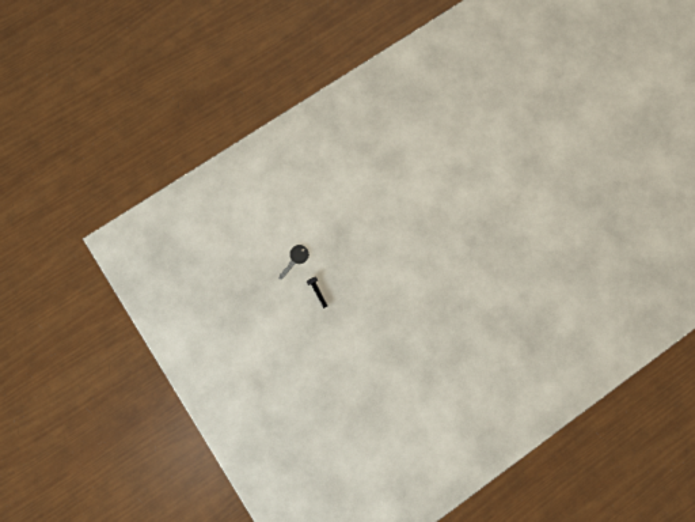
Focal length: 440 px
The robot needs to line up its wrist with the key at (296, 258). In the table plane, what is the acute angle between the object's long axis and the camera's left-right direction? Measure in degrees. 60 degrees
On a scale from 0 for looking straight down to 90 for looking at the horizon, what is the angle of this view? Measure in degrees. 8 degrees
